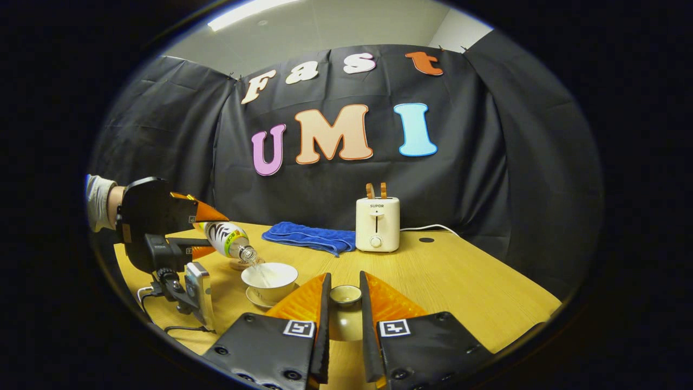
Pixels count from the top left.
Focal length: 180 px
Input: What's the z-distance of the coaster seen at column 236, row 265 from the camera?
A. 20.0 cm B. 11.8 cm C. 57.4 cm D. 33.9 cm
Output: D. 33.9 cm
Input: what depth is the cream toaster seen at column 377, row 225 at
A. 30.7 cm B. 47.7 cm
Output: B. 47.7 cm
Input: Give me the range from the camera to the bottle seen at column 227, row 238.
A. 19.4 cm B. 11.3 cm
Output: A. 19.4 cm
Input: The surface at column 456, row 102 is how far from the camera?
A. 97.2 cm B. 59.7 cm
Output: B. 59.7 cm
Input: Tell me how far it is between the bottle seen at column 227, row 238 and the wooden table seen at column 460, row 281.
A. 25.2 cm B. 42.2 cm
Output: B. 42.2 cm
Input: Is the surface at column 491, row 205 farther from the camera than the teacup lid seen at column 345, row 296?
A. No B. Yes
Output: B. Yes
